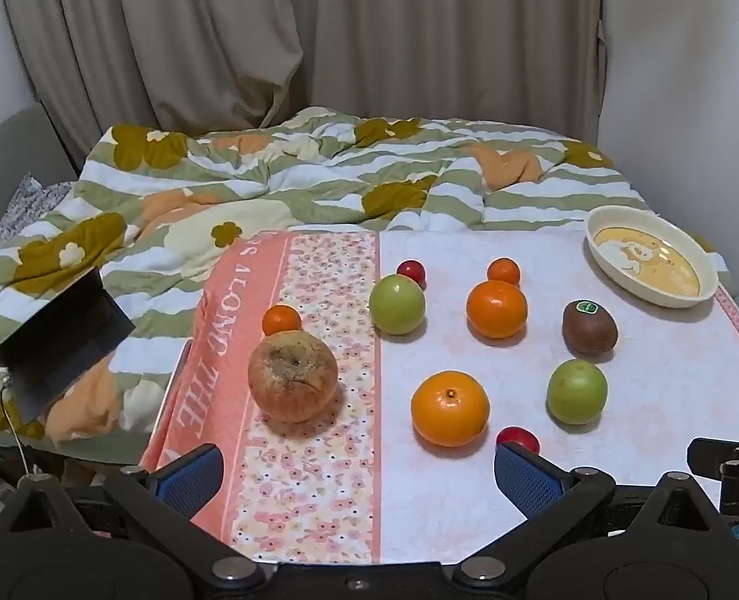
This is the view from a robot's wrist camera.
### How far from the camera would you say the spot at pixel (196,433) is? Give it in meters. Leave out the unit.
0.306

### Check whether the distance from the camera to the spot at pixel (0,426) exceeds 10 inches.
yes

